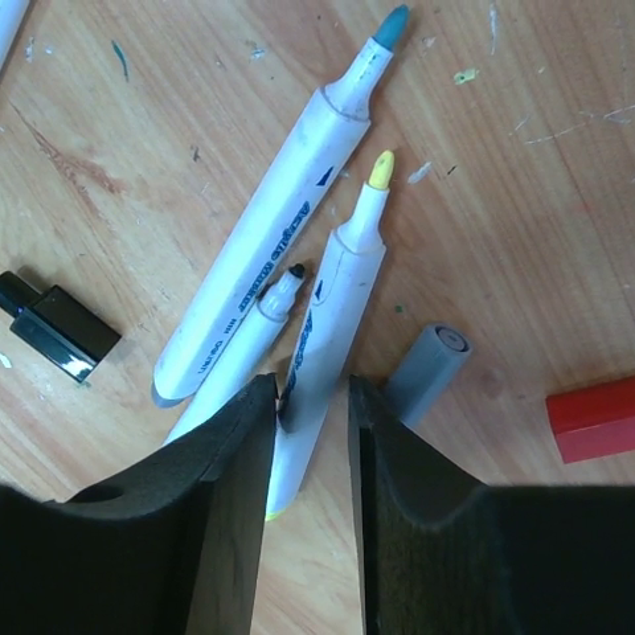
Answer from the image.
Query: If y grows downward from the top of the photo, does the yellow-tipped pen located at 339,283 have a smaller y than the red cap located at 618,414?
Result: yes
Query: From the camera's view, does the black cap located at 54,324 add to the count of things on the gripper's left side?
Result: yes
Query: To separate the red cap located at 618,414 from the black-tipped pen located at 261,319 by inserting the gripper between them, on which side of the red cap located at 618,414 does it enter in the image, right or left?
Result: left
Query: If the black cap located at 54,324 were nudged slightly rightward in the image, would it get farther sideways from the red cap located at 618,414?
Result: no
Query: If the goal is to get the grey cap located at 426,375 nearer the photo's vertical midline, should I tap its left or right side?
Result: right
